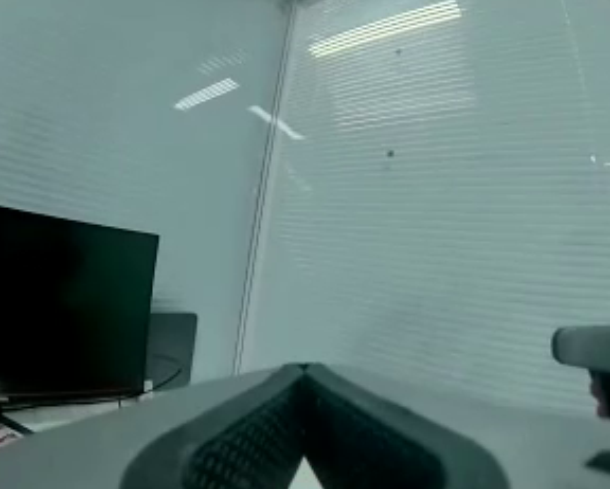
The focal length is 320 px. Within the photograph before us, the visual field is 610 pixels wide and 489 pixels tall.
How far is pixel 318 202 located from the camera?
101.8 centimetres

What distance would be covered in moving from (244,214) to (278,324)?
398mm

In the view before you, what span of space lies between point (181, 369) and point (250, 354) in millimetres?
279

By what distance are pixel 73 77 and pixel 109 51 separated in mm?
127

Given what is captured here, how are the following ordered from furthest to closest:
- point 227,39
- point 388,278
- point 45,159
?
point 227,39, point 388,278, point 45,159

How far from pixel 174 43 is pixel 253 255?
2.489 feet

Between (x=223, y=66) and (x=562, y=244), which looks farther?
(x=223, y=66)

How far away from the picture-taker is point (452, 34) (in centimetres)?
78.6

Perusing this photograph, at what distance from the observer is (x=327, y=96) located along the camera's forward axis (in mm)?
1042

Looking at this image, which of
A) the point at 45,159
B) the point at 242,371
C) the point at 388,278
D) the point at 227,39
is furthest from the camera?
the point at 242,371

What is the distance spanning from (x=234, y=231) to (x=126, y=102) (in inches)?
21.06

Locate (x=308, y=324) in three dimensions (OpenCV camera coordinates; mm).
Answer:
(11, 252, 990)

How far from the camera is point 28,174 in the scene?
0.579 meters

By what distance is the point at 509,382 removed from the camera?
2.120ft

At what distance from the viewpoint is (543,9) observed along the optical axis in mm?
627

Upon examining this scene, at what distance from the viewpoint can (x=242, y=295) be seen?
3.711ft

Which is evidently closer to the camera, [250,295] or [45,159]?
[45,159]

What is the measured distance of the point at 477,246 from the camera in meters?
0.724

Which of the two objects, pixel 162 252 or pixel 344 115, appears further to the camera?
pixel 344 115

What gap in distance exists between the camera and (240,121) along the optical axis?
1.055 meters

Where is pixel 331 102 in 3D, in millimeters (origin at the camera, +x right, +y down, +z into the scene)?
(94, -486, 1028)

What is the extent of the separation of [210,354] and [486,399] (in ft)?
2.713

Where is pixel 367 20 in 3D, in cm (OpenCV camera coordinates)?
(23.0, -79.5, 96.9)
